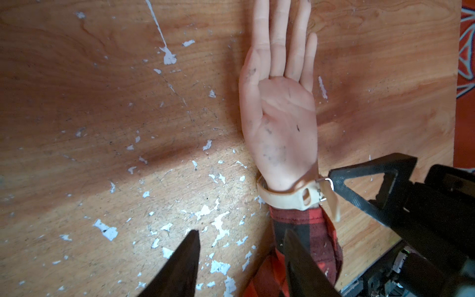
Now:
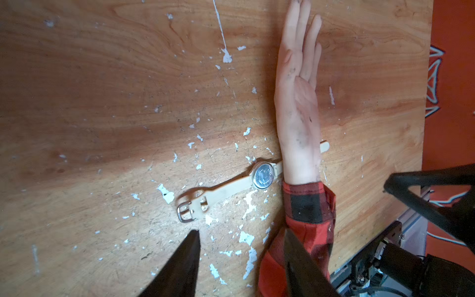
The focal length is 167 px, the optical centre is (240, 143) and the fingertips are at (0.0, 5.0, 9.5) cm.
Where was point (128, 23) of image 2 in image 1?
[21, 31]
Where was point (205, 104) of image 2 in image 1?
[145, 119]
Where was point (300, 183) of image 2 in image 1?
[282, 208]
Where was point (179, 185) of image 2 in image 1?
[123, 219]
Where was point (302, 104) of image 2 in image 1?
[283, 110]
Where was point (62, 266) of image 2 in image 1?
out of view
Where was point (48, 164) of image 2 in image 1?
out of view
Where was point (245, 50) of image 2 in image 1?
[194, 45]
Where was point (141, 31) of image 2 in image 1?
[42, 38]
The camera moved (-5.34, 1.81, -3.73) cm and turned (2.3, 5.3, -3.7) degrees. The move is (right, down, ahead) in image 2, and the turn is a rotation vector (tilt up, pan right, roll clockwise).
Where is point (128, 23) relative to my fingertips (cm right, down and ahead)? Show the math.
In image 1: (21, 31)
Lens distortion: small
Corrected for the turn = (21, 31) rotated by (-2.3, -5.3, 3.7) degrees = (-10, 10)
Parallax in x = -10 - 128 = -138 px
Pixels from centre = -10 - 240 = -250 px
Depth = (focal length × move right - pixels from centre × move ahead) / parallax = (167 × (-5.34) - (-250) × (-3.73)) / (-138) = (-891.78 - 932.5) / (-138) = -1824.28 / (-138) = 13.2 cm
Right of the camera ≈ -8.9 cm
Down from the camera ≈ -8.9 cm
From the fingertips = (right, down, depth) - fingertips = (-8.9, -8.9, 13.2) - (0.0, 5.0, 9.5) = (-8.9, -13.9, 3.7) cm
Is that point where the fingertips would close? no
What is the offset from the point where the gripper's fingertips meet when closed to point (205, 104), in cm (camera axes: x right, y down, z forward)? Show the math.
In image 1: (145, 119)
Lens distortion: small
Corrected for the turn = (145, 119) rotated by (-2.3, -5.3, 3.7) degrees = (126, 118)
Parallax in x = 126 - 205 = -79 px
Pixels from centre = 126 - 240 = -114 px
Depth = (focal length × move right - pixels from centre × move ahead) / parallax = (167 × (-5.34) - (-114) × (-3.73)) / (-79) = (-891.78 - 425.22) / (-79) = -1317 / (-79) = 16.7 cm
Right of the camera ≈ -3.5 cm
Down from the camera ≈ -3.7 cm
From the fingertips = (right, down, depth) - fingertips = (-3.5, -3.7, 16.7) - (0.0, 5.0, 9.5) = (-3.5, -8.7, 7.2) cm
Is that point where the fingertips would close? no
